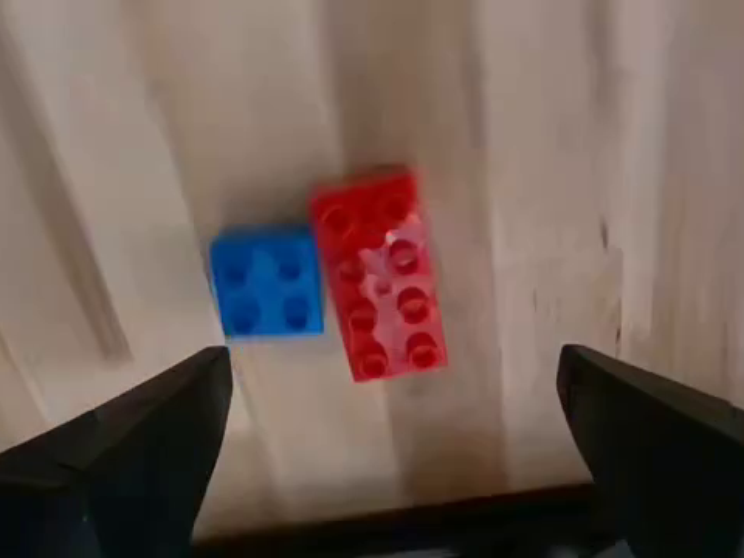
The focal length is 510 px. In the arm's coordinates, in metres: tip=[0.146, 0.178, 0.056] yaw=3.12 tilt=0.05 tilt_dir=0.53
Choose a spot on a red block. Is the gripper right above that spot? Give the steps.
Red block: pixel (371, 233)
Going straight down, the gripper lands at: (393, 284)
Offset right in the picture ≈ -0.007 m
Offset up in the picture ≈ 0.016 m
Picture right, in the arm's axes = (cos(yaw), sin(yaw)) = (cos(3.12), sin(3.12)) = (-1.000, 0.022)
Picture up, in the arm's axes = (-sin(yaw), cos(yaw)) = (-0.022, -1.000)
Move = offset right × picture right + offset up × picture up = -0.007 × (-1.000, 0.022) + 0.016 × (-0.022, -1.000) = (0.007, -0.016) m
New position = tip + move = (0.146, 0.178) + (0.007, -0.016) = (0.153, 0.162) m
Length of the move = √(0.007² + (-0.016)²) = 0.017 m
Lined up (within 0.02 m)? 0.017 < 0.02, so yes
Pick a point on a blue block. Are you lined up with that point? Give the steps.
Blue block: pixel (265, 261)
Going straight down, the gripper lands at: (393, 284)
Offset right in the picture ≈ -0.039 m
Offset up in the picture ≈ 0.006 m
Picture right, in the arm's axes = (cos(yaw), sin(yaw)) = (cos(3.12), sin(3.12)) = (-1.000, 0.022)
Picture up, in the arm's axes = (-sin(yaw), cos(yaw)) = (-0.022, -1.000)
Move = offset right × picture right + offset up × picture up = -0.039 × (-1.000, 0.022) + 0.006 × (-0.022, -1.000) = (0.039, -0.007) m
New position = tip + move = (0.146, 0.178) + (0.039, -0.007) = (0.185, 0.171) m
Length of the move = √(0.039² + (-0.007)²) = 0.040 m
Lined up (within 0.02 m)? 0.040 ≥ 0.02, so no
